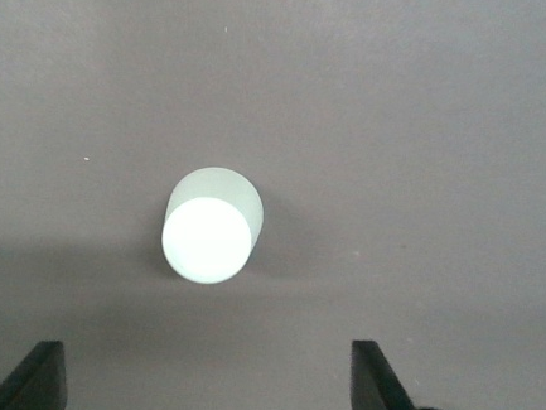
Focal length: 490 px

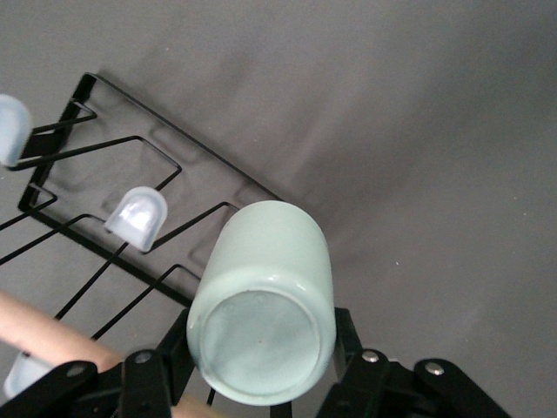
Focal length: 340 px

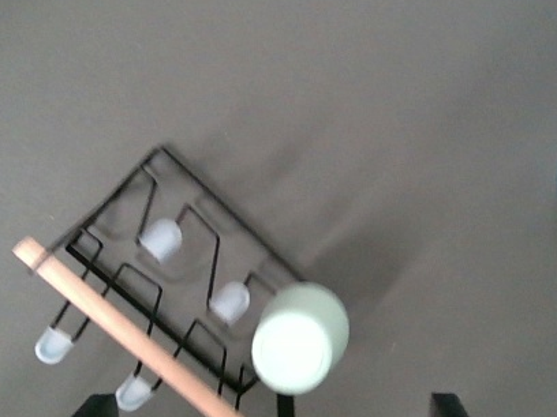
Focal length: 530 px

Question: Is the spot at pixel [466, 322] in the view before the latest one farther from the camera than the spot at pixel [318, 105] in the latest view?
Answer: No

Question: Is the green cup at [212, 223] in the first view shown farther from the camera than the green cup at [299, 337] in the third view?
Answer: No

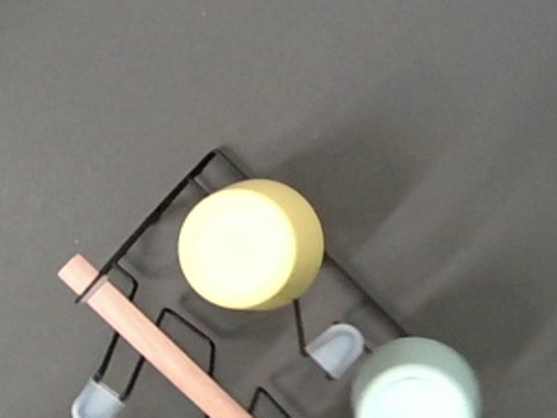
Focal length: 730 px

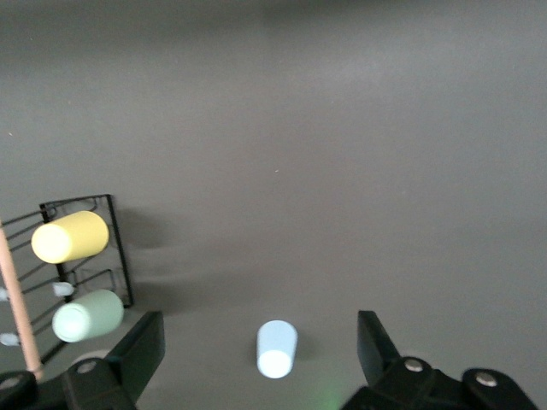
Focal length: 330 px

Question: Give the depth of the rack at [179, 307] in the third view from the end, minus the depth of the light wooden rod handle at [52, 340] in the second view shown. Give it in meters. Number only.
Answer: 0.383

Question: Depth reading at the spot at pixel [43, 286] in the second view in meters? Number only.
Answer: 0.304

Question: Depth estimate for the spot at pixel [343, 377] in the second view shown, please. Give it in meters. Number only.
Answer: 0.102

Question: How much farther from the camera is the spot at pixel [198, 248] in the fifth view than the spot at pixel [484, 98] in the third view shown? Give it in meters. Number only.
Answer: 0.140

